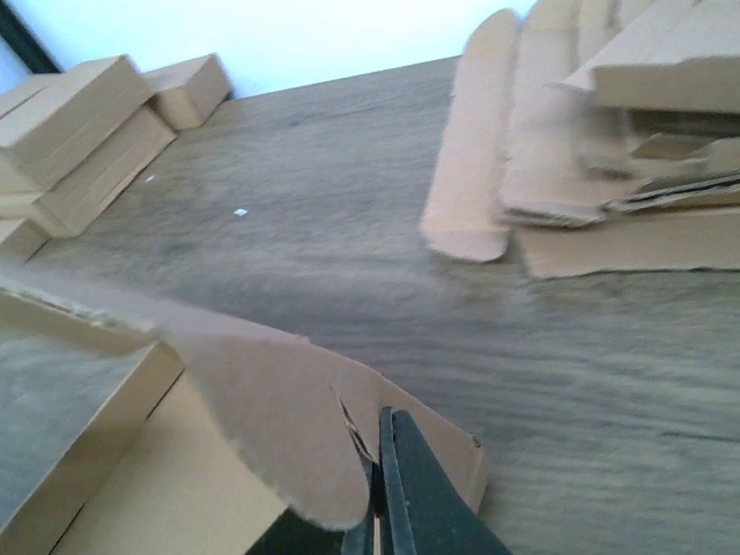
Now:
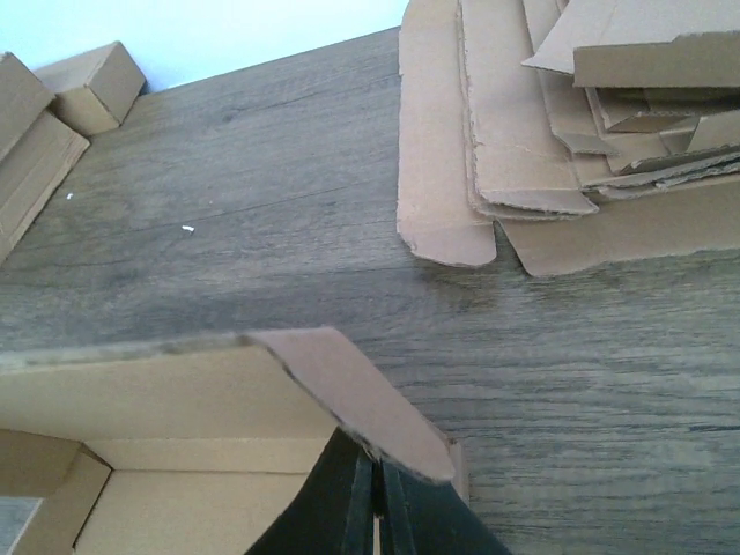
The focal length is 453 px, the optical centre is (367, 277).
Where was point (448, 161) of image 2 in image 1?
[479, 173]
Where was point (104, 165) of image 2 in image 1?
[183, 155]
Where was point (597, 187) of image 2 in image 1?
[611, 203]
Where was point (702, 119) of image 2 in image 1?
[715, 143]
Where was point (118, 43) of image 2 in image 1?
[214, 54]
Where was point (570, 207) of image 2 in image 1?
[576, 214]
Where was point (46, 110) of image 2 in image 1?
[145, 105]
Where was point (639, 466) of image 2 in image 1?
[605, 460]
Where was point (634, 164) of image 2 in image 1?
[646, 181]
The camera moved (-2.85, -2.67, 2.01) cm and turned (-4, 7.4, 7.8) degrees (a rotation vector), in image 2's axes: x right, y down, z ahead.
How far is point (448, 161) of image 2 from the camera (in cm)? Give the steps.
Match in image 1: (479, 173)
Lens distortion: small
Corrected for the turn = (479, 173) rotated by (4, -7.4, -7.8) degrees = (403, 131)
Disparity in x = 403 - 448 = -45 px
Pixels from centre = 403 - 367 = 36 px
Depth = (focal length * move right - pixels from centre * move ahead) / disparity = (453 * (-2.85) - 36 * 2.01) / (-45) = (-1291.05 - 72.36) / (-45) = -1363.41 / (-45) = 30.3 cm
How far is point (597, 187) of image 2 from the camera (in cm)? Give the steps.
Match in image 1: (611, 203)
Lens distortion: small
Corrected for the turn = (611, 203) rotated by (4, -7.4, -7.8) degrees = (530, 148)
Disparity in x = 530 - 597 = -67 px
Pixels from centre = 530 - 367 = 163 px
Depth = (focal length * move right - pixels from centre * move ahead) / disparity = (453 * (-2.85) - 163 * 2.01) / (-67) = (-1291.05 - 327.63) / (-67) = -1618.68 / (-67) = 24.2 cm
